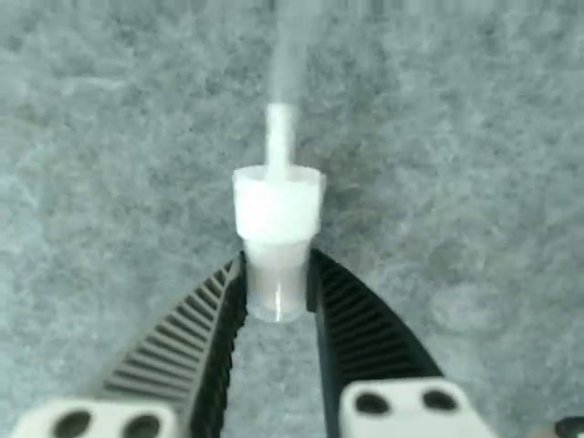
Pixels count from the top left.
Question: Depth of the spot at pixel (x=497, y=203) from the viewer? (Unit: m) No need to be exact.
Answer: Roughly 0.12 m from the viewpoint.

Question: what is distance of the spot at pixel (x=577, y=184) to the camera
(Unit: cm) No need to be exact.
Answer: Maybe 12 cm.

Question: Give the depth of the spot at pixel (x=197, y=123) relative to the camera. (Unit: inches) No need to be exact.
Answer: Depth: 5 in.

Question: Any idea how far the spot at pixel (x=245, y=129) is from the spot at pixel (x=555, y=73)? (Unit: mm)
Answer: I'd say 88 mm.

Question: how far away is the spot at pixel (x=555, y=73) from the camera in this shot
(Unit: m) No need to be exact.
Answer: The depth is 0.12 m.

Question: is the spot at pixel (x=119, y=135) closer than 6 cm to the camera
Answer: No

